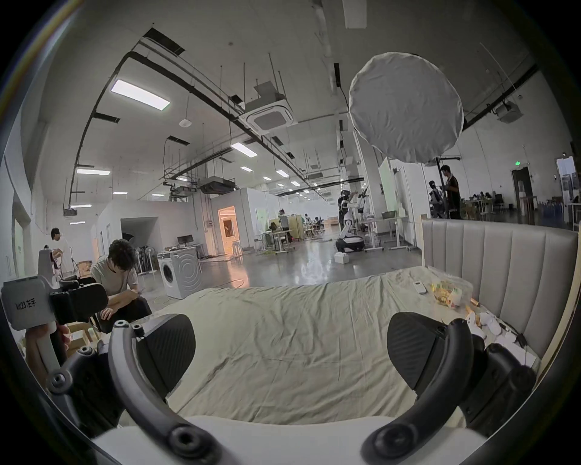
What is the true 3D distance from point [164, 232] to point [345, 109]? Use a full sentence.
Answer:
The segment joining point [164, 232] and point [345, 109] has a length of 8.83 meters.
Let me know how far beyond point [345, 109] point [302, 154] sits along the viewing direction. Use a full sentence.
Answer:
Along the viewing axis, point [302, 154] lies beyond point [345, 109] by 3.07 meters.
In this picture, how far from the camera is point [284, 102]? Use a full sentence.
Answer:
The picture puts point [284, 102] at a depth of 2.71 meters.
